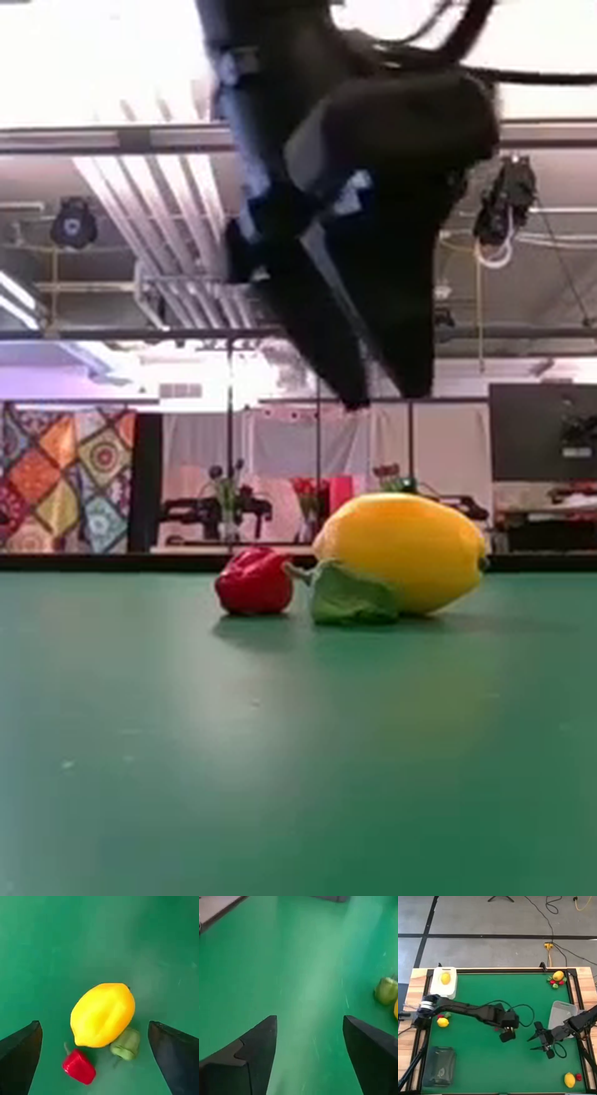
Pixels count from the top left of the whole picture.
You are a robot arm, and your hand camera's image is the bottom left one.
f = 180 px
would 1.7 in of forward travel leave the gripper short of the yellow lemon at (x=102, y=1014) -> No
